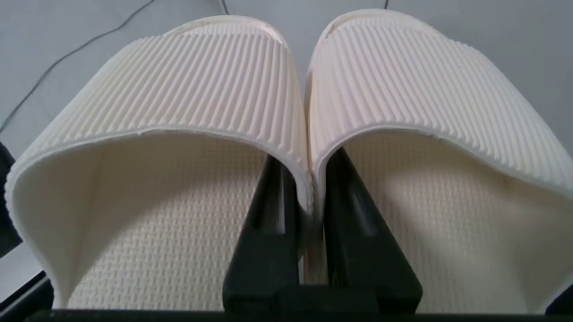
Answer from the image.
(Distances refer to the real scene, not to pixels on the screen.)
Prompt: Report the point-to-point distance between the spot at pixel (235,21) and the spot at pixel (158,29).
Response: 1.02m

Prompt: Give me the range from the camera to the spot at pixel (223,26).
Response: 0.19m

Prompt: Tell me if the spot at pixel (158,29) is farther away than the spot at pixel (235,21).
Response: yes

